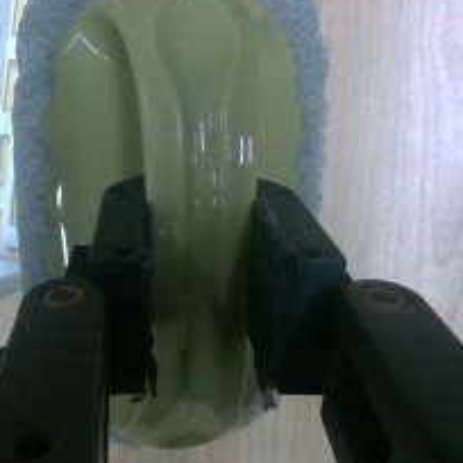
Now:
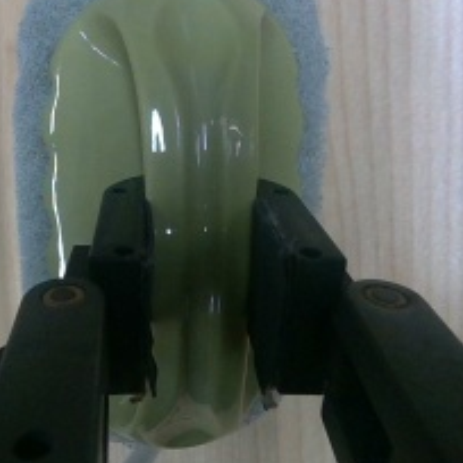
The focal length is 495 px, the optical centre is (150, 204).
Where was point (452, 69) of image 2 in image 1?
hidden
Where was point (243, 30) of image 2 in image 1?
moved
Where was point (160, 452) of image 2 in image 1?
hidden
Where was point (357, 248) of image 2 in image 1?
hidden
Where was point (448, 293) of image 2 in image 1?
hidden
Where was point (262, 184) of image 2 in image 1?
on the gripper
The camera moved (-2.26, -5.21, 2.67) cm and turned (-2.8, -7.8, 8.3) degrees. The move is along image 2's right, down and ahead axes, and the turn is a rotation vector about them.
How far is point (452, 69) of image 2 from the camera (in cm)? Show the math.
Same point in image 1: hidden, so can't triangulate
Estimated depth ≈ 15.1 cm
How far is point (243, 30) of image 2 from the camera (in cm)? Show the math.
Same point in image 1: it moved, so can't triangulate
Estimated depth ≈ 9.9 cm
